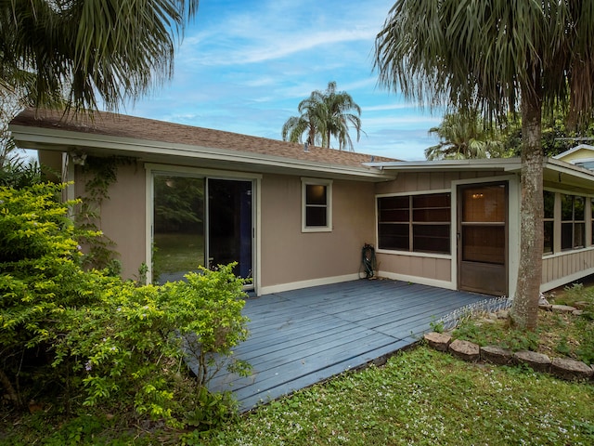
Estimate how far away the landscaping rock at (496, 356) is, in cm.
346.5
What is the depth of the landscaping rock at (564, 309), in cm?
498.8
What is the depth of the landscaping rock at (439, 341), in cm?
382.8
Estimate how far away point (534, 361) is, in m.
3.298
